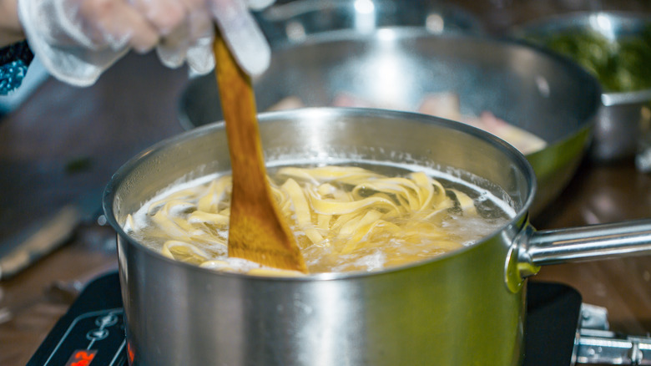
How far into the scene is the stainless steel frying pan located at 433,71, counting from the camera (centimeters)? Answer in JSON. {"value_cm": 81.3}
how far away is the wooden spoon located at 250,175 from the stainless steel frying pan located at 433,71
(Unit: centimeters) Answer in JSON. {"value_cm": 39.1}
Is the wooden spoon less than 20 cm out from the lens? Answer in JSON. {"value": false}
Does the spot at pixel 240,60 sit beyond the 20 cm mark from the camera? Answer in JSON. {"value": true}
